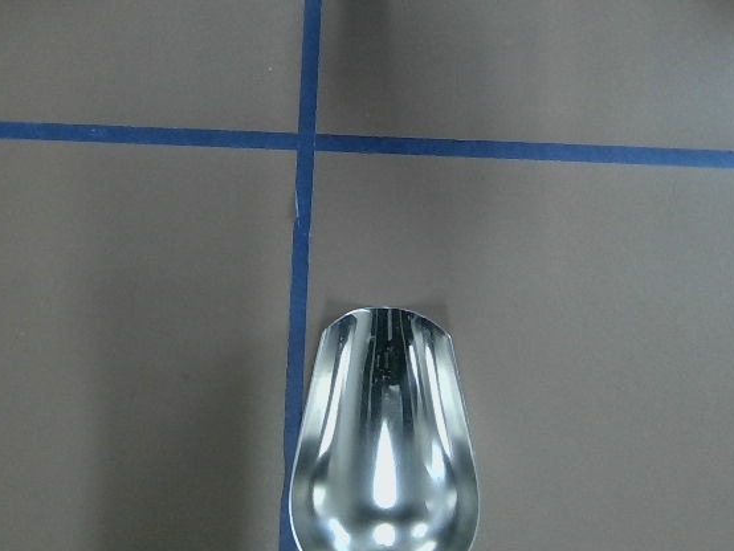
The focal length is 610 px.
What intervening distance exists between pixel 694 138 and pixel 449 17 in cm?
16.0

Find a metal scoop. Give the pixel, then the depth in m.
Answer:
(382,456), 0.332 m

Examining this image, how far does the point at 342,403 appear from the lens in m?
0.338

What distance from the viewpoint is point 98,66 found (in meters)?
0.350

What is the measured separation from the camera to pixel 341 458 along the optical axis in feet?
1.091

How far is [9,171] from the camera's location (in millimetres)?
349

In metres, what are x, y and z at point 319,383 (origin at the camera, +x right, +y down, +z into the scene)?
(-0.026, 0.060, 0.342)

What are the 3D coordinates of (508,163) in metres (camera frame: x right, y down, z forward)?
(0.082, -0.065, 0.358)

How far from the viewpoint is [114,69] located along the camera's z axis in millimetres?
351

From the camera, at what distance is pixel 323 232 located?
0.355 metres

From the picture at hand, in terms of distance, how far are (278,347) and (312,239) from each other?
0.216 ft

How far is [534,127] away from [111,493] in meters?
0.323

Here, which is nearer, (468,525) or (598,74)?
(468,525)

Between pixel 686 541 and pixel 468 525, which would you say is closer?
pixel 468 525

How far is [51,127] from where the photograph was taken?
0.349 m

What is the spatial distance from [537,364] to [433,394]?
66 mm

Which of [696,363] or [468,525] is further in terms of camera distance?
[696,363]

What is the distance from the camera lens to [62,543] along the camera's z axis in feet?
1.146
